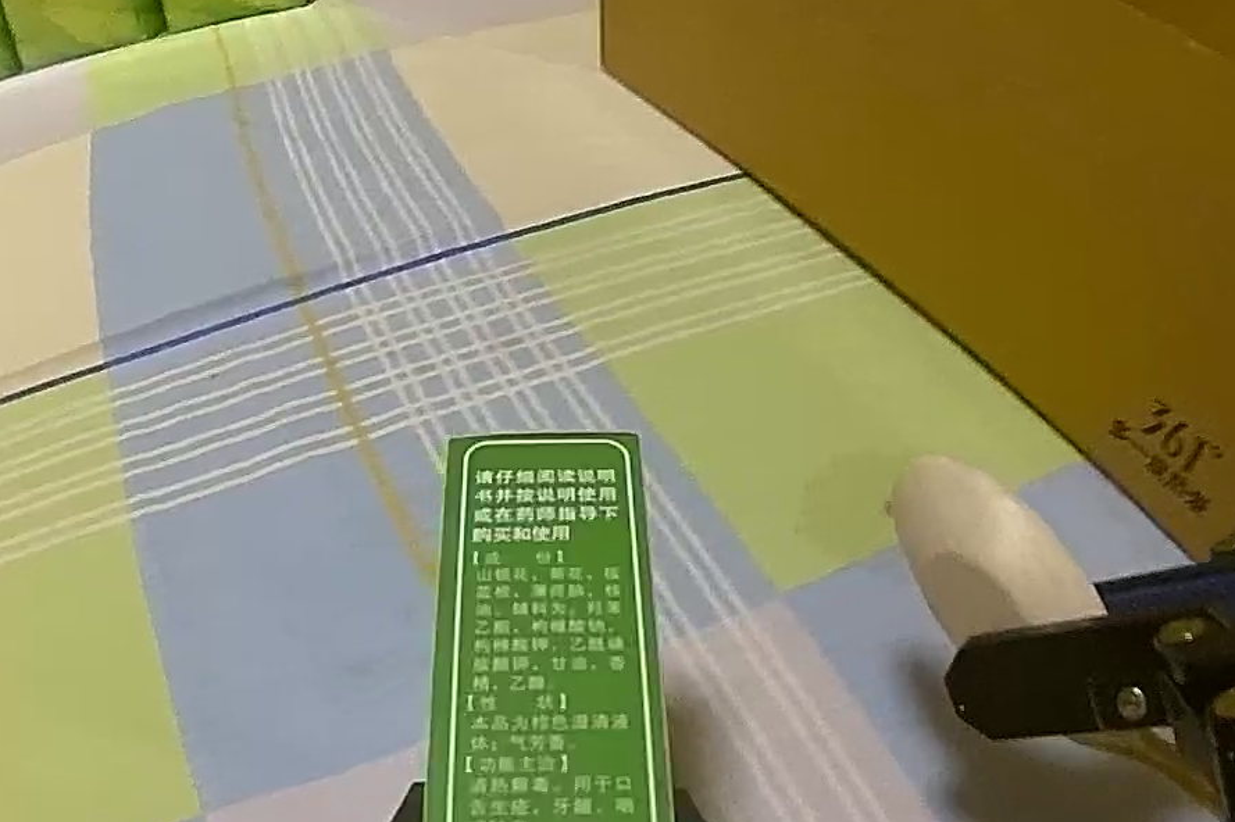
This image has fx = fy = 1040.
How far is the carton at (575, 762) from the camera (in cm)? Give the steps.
True span ≈ 2.9 cm
Opposite edges: (427, 765), (670, 761)
Span in pixels = √((670 − 427)² + (765 − 761)²) = 243 px
Distance = focal length × true span ÷ span in pixels = 1040 × 2.9 ÷ 243 = 12.4 cm
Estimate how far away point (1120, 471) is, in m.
0.266
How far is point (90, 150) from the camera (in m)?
0.400
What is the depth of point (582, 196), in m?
0.362
